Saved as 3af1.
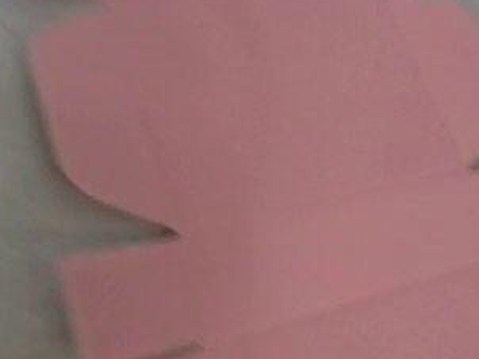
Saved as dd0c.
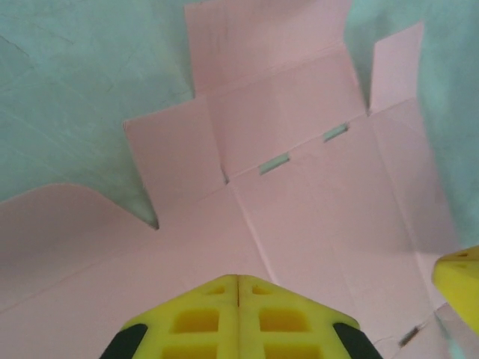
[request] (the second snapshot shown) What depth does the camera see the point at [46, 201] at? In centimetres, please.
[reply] The scene depth at the point at [46, 201] is 11.7 centimetres.
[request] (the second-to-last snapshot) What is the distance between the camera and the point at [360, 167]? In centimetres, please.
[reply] From where the picture was taken, the point at [360, 167] is about 26.4 centimetres away.
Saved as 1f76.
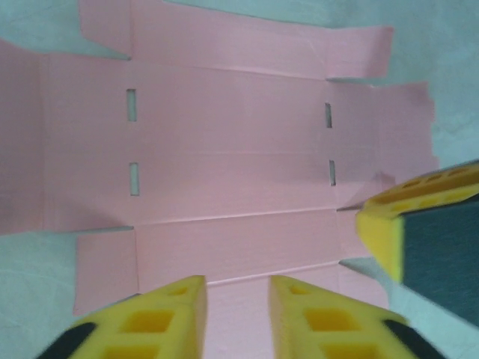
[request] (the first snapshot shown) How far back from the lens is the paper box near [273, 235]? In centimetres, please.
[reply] The paper box near [273, 235] appears at a camera distance of 23.6 centimetres.
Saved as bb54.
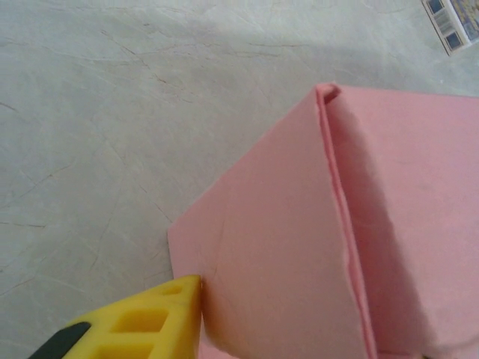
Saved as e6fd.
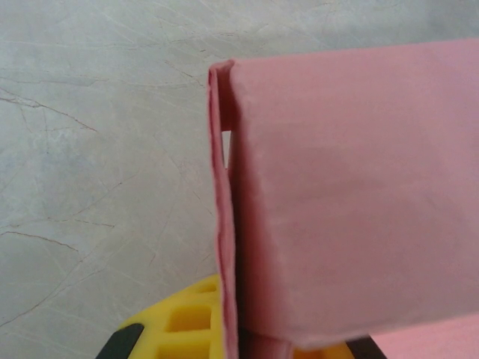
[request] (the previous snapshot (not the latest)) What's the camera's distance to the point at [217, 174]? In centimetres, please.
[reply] The z-distance from the camera to the point at [217, 174] is 14.3 centimetres.
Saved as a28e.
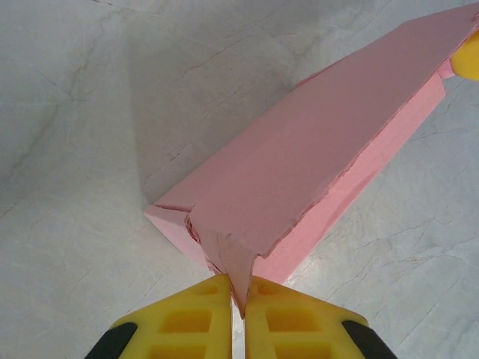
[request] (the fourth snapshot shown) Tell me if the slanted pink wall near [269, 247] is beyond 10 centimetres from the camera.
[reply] No
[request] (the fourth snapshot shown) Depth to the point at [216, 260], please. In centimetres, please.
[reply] The range from the camera to the point at [216, 260] is 8.8 centimetres.
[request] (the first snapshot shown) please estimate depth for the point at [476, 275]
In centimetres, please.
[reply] The range from the camera to the point at [476, 275] is 26.4 centimetres.
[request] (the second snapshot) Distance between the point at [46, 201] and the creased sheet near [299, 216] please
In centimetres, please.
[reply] The real-world distance between the point at [46, 201] and the creased sheet near [299, 216] is approximately 12.1 centimetres.
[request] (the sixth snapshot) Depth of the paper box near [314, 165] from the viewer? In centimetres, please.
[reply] The image puts the paper box near [314, 165] at a depth of 8.6 centimetres.
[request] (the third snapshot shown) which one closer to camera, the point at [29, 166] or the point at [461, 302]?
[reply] The point at [29, 166] and the point at [461, 302] differ in depth, and the closer of them is the point at [461, 302].
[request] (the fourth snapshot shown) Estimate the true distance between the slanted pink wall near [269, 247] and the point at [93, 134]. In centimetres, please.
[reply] Measured point to point, the slanted pink wall near [269, 247] and the point at [93, 134] are 9.3 centimetres apart.
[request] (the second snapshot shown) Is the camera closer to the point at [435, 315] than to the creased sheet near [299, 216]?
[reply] No
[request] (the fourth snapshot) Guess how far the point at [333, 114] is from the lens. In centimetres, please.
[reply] The point at [333, 114] has a depth from the camera of 5.8 centimetres.
